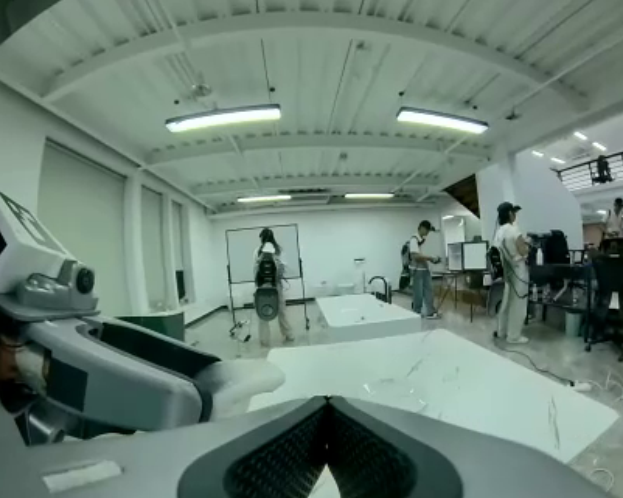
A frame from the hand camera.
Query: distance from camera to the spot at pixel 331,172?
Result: Its depth is about 4.88m.
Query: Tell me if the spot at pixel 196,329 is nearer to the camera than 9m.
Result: Yes
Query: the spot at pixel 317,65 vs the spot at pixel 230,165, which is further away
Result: It would be the spot at pixel 230,165.
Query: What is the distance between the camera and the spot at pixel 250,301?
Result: About 5.32m.
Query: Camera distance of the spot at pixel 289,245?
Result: About 3.97m.
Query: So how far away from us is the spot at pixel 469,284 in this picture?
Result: About 4.03m.
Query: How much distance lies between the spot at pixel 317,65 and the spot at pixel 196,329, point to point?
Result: That's roughly 4.49m.
